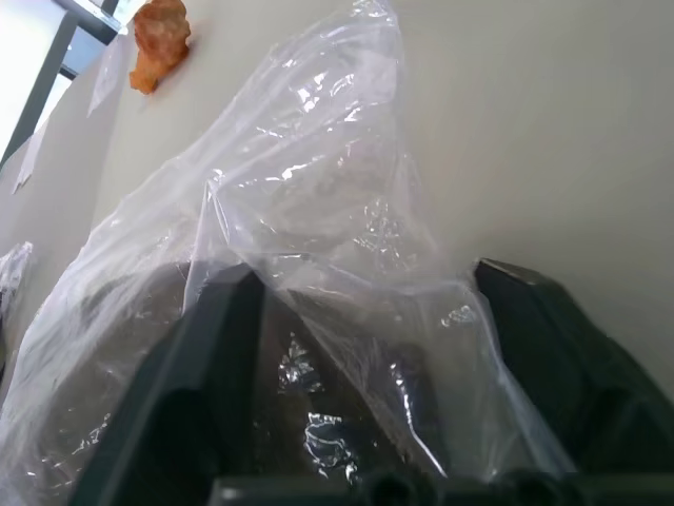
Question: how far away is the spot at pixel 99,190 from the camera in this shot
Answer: 0.307 metres

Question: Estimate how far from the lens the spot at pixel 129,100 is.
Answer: 0.341 metres

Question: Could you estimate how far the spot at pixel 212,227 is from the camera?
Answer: 0.121 metres

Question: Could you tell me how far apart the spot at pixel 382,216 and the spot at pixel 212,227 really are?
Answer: 0.050 metres

